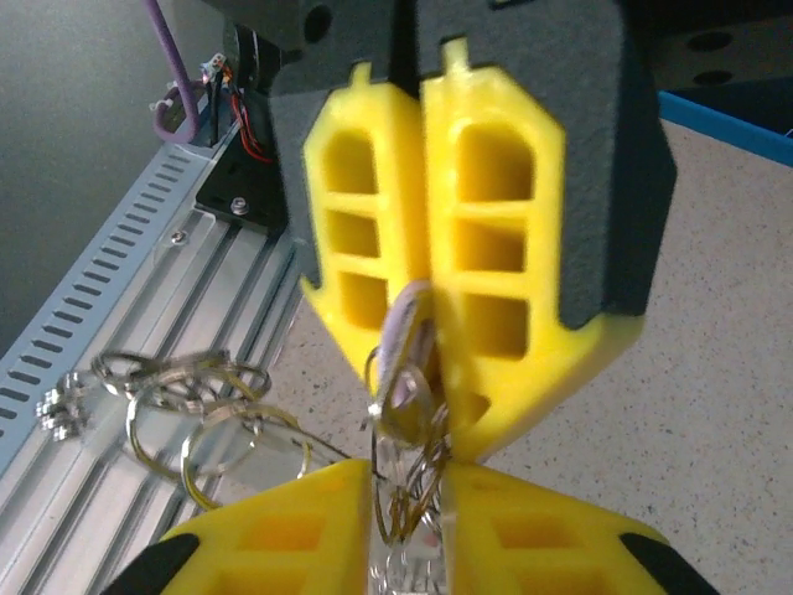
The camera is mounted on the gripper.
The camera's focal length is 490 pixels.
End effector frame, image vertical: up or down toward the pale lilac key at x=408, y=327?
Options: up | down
up
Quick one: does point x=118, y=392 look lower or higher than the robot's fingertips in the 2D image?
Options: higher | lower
higher
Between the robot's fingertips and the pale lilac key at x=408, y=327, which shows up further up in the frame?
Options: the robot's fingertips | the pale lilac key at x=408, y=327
the pale lilac key at x=408, y=327
